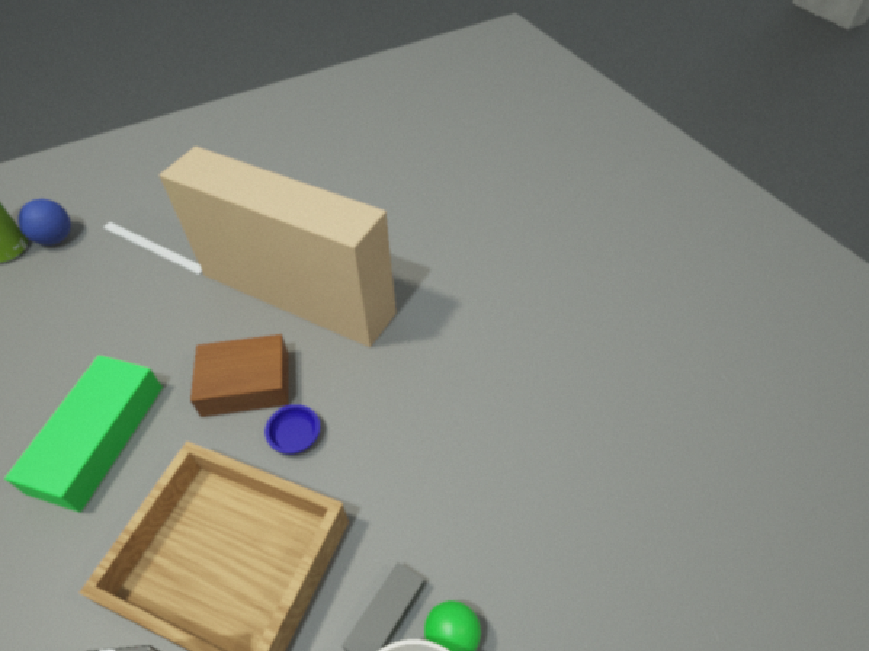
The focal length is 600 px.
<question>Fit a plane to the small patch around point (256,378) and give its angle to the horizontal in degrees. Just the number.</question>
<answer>0</answer>
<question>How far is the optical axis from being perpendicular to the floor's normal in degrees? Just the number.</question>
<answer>50</answer>
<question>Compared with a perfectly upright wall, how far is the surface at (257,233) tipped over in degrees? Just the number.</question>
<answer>0</answer>
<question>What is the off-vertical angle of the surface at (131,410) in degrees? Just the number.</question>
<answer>1</answer>
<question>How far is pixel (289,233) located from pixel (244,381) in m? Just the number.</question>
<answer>0.149</answer>
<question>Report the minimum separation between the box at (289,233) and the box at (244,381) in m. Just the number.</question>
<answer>0.045</answer>
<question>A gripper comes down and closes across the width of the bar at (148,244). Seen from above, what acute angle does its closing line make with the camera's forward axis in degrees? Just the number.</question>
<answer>30</answer>
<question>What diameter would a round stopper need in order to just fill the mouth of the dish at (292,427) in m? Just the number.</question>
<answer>0.045</answer>
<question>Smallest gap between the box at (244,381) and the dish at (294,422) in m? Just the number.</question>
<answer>0.009</answer>
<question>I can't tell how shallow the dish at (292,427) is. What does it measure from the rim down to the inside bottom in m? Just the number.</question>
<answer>0.011</answer>
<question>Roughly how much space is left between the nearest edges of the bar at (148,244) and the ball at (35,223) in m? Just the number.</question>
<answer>0.037</answer>
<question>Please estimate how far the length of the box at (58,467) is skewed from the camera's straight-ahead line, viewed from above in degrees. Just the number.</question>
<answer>17</answer>
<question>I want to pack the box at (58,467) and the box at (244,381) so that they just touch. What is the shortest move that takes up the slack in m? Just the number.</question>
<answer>0.042</answer>
